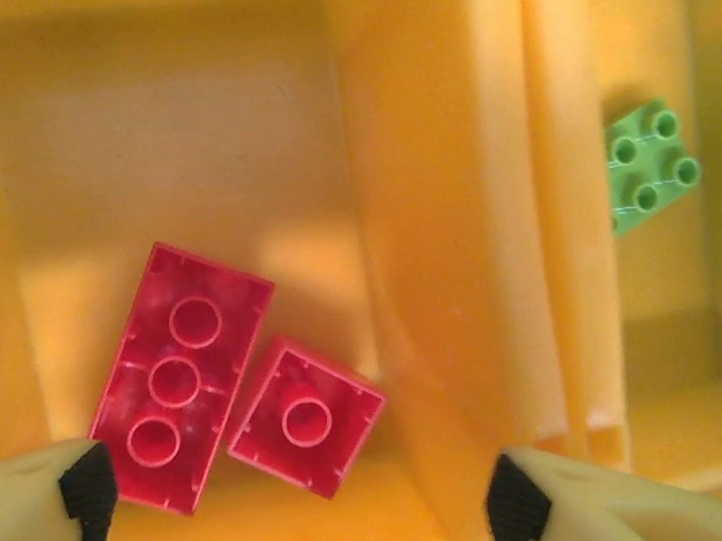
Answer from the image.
Query: Looking from the camera, on which side of the red lego @ 199,311 would you fail to find the lime green brick @ 652,169, right or left?
Result: Left
Query: Reading across the image the way English is read, which one comes later, the lime green brick @ 652,169 or the red lego @ 199,311?
Result: The lime green brick
Query: Treated as a south-up map, would the lime green brick @ 652,169 lie to the north of the red lego @ 199,311?
Result: No
